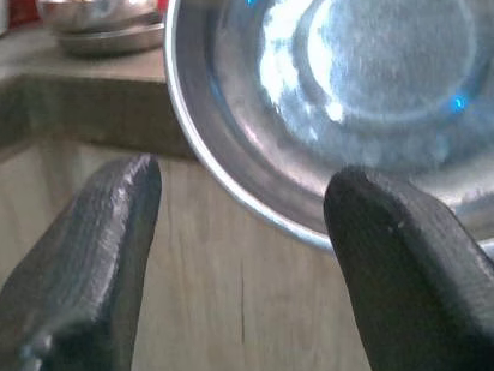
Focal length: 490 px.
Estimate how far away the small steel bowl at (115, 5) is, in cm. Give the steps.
Actual size ≈ 14.7 cm
Edges: (38, 13), (157, 2)
Apparent size = √((157 − 38)² + (13 − 2)²) = 120 px
Depth = focal length × actual size / apparent size = 490 × 14.7 / 120 = 60.0 cm
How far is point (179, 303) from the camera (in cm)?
61.0
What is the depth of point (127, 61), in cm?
54.2
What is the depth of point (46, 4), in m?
0.585
